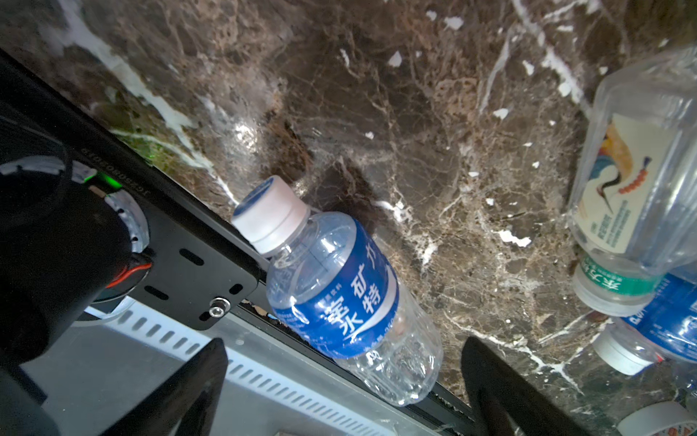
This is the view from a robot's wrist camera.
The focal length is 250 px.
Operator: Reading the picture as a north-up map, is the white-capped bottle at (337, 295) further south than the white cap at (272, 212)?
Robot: yes
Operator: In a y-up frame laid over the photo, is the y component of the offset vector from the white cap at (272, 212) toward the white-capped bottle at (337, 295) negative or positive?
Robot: negative
